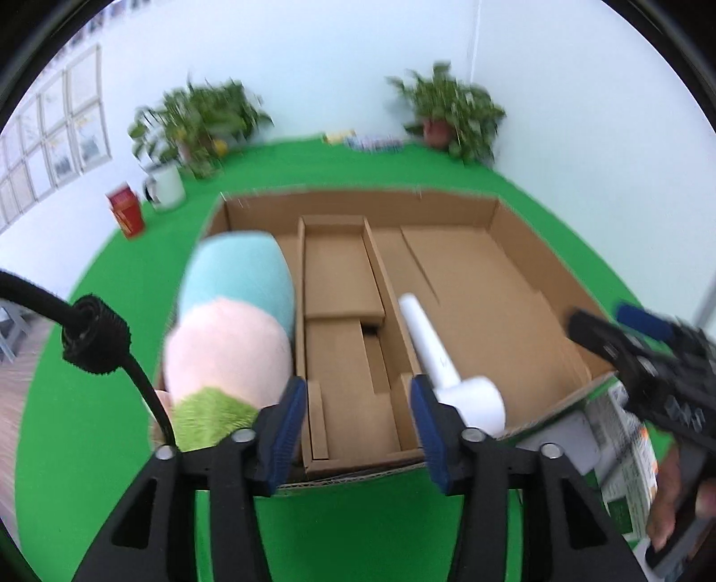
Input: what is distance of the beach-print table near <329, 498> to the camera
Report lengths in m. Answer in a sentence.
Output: I can't answer that: there isn't a beach-print table in the photo.
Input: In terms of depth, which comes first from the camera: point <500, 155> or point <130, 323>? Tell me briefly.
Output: Point <130, 323>, I think.
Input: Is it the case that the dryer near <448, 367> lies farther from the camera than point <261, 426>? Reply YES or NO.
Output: YES.
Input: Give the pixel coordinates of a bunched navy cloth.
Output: There isn't a bunched navy cloth in this view.
